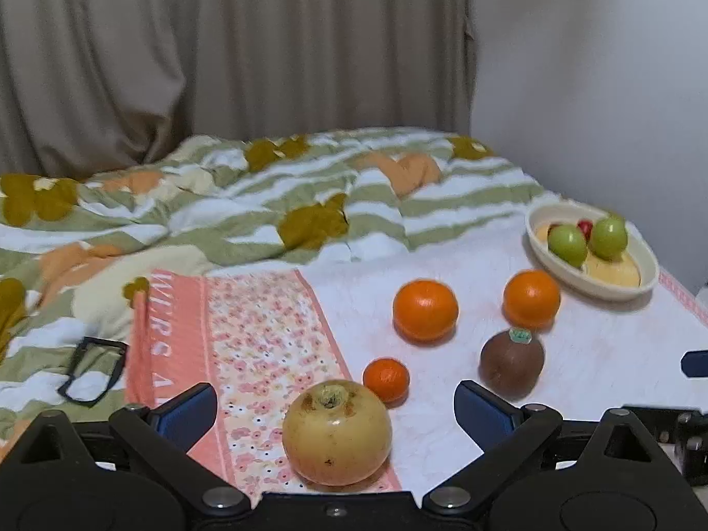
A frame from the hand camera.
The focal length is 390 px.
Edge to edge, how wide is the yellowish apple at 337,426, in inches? approx. 2.7 inches
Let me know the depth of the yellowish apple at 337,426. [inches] approx. 8.6 inches
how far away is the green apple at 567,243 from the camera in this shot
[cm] approx. 38.5 centimetres
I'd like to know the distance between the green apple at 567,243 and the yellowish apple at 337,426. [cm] approx. 34.1 centimetres
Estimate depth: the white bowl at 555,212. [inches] approx. 18.9 inches
